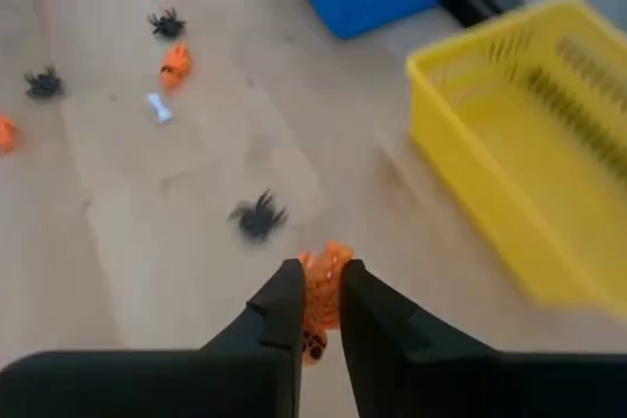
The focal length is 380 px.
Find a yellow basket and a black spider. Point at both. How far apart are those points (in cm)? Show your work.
Yellow basket: pixel (532, 87), depth: about 24.7 cm
Black spider: pixel (259, 216), depth: about 22.9 cm
Difference across the image: about 19.8 cm
Depth difference = 24.7 - 22.9 = 1.8 cm
Distance = sqrt(difference across the image^2 + depth difference^2) = sqrt(19.8^2 + 1.8^2) = 19.9 cm
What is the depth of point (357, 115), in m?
0.259
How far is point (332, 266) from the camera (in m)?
0.106
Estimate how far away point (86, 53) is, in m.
0.295
